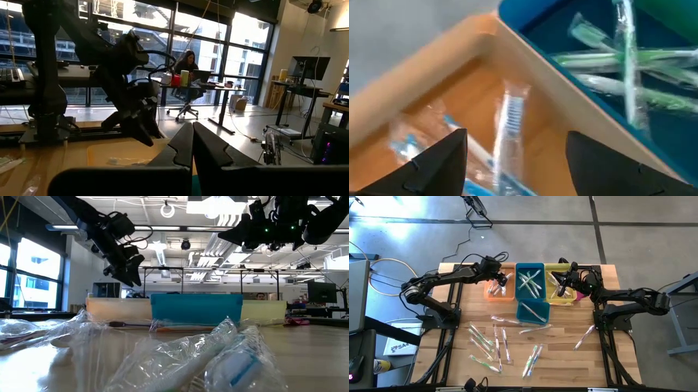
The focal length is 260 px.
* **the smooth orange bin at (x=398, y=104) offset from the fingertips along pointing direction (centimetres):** 11.6
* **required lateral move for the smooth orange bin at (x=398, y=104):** left
